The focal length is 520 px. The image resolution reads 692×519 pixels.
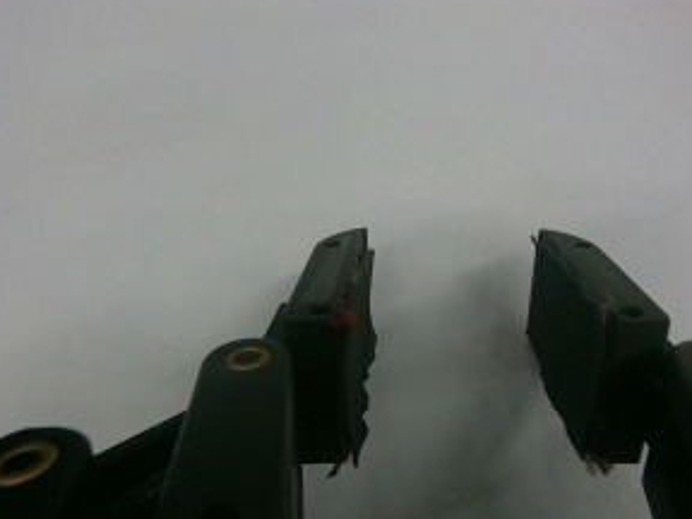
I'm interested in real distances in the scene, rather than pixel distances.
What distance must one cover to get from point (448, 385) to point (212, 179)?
0.276 feet

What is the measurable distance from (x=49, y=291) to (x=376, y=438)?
8.8 centimetres

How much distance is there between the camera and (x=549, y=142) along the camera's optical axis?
136 millimetres

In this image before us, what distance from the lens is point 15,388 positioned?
124 millimetres

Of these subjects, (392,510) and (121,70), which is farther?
(121,70)

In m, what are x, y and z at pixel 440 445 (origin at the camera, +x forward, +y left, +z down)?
(0.103, -0.019, 0.037)

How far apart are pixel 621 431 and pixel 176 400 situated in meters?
0.088

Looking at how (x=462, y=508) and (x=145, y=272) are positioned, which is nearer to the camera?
(x=462, y=508)

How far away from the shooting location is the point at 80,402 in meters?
0.120

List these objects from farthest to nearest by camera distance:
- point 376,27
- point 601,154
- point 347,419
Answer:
point 376,27 > point 601,154 > point 347,419

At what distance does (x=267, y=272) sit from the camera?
0.423ft

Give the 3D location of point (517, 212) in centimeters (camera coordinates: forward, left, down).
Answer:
(12.7, -4.3, -1.2)

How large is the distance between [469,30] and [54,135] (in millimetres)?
130

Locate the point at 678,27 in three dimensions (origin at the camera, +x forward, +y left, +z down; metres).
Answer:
(0.152, -0.104, -0.073)

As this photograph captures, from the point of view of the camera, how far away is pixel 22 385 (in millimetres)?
124

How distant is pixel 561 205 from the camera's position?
12.6 centimetres

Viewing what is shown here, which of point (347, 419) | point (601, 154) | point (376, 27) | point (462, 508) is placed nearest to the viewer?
point (347, 419)

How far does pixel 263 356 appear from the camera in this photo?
0.229 feet

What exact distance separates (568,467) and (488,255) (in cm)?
4.9

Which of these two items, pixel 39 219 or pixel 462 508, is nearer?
pixel 462 508

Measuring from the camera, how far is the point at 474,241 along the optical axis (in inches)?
4.91

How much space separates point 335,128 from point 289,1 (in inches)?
2.49

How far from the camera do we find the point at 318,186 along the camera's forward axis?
0.460 feet
